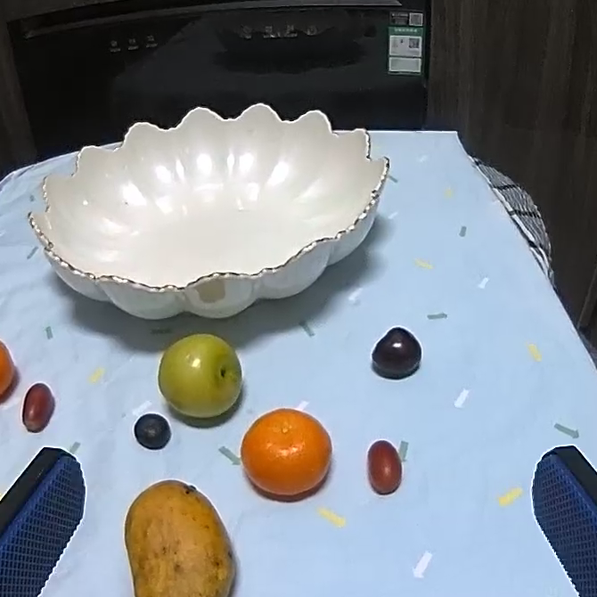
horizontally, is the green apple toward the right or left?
left

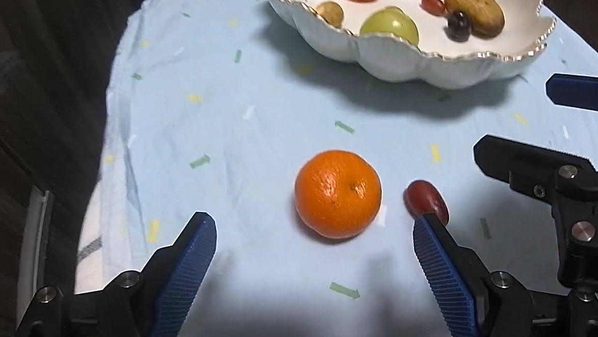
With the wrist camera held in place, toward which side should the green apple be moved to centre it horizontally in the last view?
left

